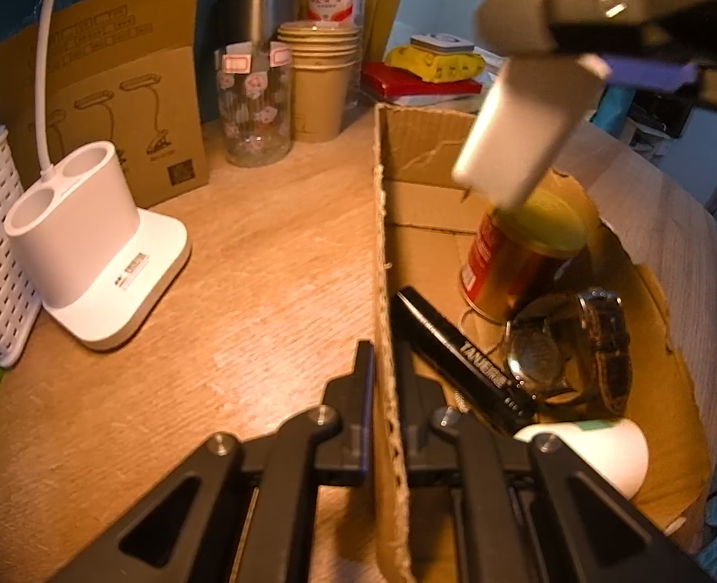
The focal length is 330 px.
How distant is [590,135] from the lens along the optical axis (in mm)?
414

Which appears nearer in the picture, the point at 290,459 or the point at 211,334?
the point at 290,459

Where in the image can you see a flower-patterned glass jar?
(255, 102)

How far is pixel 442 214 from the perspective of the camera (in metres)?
0.227

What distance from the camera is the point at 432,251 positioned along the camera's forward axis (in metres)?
0.206

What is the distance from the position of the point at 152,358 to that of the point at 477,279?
179 millimetres

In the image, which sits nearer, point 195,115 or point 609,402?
point 609,402

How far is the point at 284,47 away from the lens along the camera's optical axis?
19.4 centimetres

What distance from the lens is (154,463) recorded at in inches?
4.47

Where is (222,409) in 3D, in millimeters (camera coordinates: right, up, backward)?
(-64, -56, -137)

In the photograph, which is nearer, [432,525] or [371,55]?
[432,525]

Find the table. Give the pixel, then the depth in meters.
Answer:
(255, 257), 0.197 meters

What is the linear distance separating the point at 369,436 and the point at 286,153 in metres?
0.263

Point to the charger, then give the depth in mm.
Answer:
(528, 134), 76 mm

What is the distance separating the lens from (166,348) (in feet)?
0.496

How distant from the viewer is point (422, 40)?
1.072 feet

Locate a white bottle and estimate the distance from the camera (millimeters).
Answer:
(608, 452), 82 millimeters

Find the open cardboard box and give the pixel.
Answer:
(667,353)

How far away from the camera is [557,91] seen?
6.2cm

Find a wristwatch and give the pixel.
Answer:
(570, 348)

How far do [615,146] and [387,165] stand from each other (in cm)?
50.4

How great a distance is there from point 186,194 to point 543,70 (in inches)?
10.15

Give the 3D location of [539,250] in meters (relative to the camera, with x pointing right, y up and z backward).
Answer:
(0.080, 0.017, -0.129)
